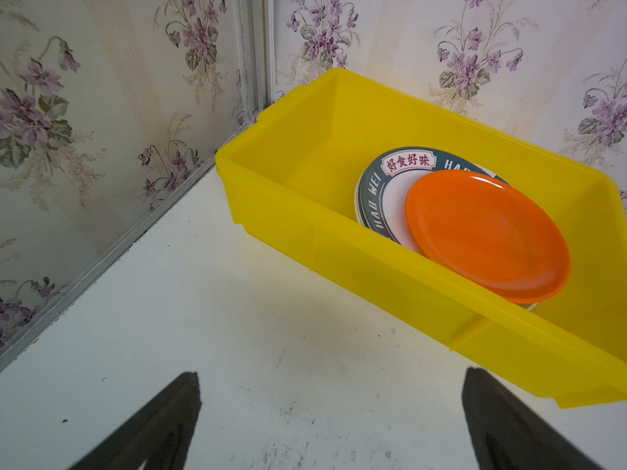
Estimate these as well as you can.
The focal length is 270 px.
Q1. Between point (140, 265) and point (122, 378), which is at greater depth?
A1. Point (140, 265)

Q2. What depth does the camera see point (258, 132) at? Report lengths in inches.
A2. 10.6 in

Q3. How far into the scene is point (582, 402), counting from the camera? Report lengths in inches.
A3. 7.8 in

Q4. Tell me how far into the scene point (322, 22) sits, measured from the camera. Report lengths in inches.
A4. 16.8 in

Q5. Pick the nearer of point (517, 338) and point (552, 307).
A5. Point (517, 338)

Q6. Distance, point (582, 402) to point (552, 307)? Report lengths in inches.
A6. 3.7 in

